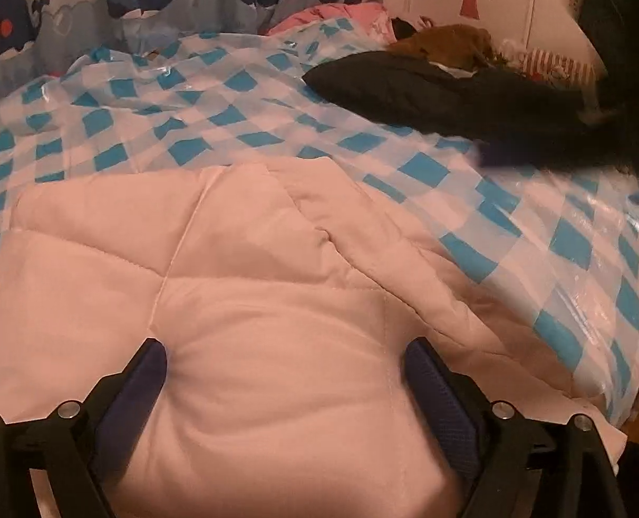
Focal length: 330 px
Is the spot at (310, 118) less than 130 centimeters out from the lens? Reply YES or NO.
YES
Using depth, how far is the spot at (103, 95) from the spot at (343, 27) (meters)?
~0.821 meters
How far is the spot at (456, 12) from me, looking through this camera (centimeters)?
~107.3 centimeters
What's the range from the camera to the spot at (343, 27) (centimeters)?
~90.8 centimeters
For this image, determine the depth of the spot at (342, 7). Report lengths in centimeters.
~102.3 centimeters
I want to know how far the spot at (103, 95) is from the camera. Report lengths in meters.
~0.474 meters
